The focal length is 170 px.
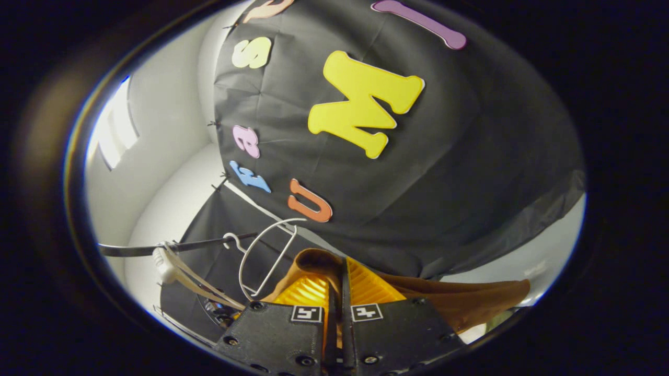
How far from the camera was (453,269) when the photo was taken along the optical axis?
31.66 inches

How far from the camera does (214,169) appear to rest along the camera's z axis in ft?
5.547

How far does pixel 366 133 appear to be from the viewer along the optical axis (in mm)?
486

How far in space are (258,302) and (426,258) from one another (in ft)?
3.507

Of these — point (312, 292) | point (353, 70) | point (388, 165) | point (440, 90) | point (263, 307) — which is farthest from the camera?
point (388, 165)

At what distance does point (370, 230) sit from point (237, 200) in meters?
1.003

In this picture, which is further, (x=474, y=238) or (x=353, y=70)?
(x=474, y=238)

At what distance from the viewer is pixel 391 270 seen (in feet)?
3.380

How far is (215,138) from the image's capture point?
5.677 ft

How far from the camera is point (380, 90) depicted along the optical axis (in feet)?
1.202

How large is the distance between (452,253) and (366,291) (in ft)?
3.194

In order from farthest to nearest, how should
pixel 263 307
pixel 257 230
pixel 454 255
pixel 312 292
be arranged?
pixel 257 230 → pixel 454 255 → pixel 312 292 → pixel 263 307

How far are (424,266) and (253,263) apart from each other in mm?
1190

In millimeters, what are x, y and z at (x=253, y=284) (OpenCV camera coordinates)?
(-579, 738, 907)

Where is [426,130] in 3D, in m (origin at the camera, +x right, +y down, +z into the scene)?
(0.258, -0.199, 0.396)

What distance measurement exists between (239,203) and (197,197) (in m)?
0.905

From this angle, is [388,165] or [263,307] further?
[388,165]

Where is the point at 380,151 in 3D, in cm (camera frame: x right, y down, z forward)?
(14.4, -15.0, 51.2)

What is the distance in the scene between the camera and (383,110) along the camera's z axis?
1.343ft

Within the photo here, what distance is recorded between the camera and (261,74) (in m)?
0.452

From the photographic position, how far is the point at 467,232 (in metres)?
0.589

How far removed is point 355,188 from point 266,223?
734 millimetres

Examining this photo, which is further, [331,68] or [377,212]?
[377,212]
